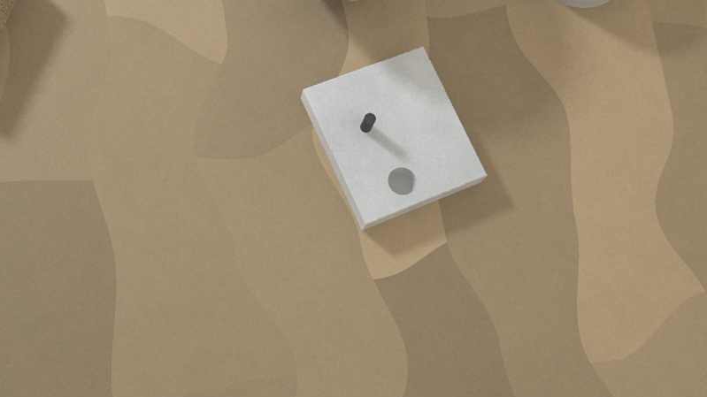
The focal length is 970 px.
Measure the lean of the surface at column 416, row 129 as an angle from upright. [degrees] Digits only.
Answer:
90
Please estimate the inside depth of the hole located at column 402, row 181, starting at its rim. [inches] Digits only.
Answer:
0.3
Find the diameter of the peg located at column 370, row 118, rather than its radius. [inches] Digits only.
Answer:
0.2
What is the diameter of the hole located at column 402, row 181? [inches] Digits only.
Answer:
0.6
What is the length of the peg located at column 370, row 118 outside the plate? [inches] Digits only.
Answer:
0.5
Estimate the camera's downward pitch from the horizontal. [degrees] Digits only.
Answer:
71
